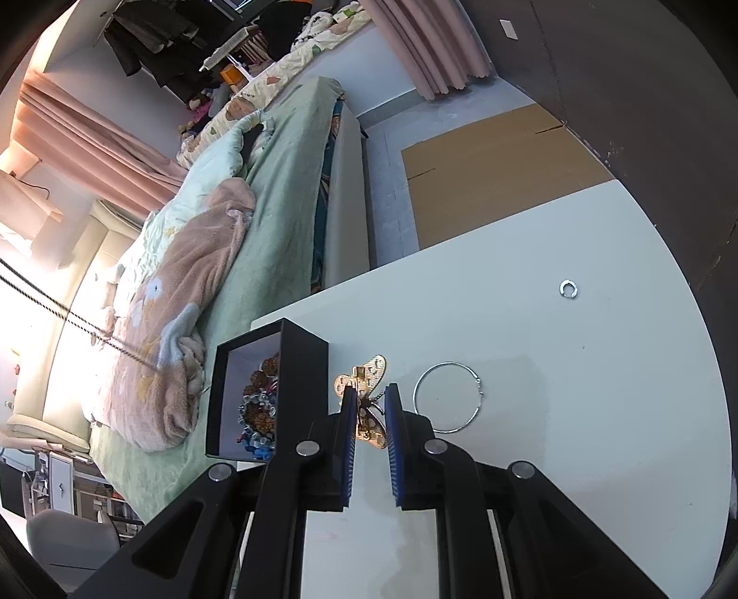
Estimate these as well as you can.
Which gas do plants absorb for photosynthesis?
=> Carbon dioxide
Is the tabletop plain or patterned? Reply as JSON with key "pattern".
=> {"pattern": "plain"}
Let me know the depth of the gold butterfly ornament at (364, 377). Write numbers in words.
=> five inches
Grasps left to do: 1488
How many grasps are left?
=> 1488 grasps
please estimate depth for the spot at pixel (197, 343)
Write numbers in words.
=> sixteen inches
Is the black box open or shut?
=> The black box is open.
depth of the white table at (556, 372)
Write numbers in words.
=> six inches
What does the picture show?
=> A gripper is over a white table with a gold butterfly-shaped ornament, a thin ring, a small silver ring and a black box, beside a bed.
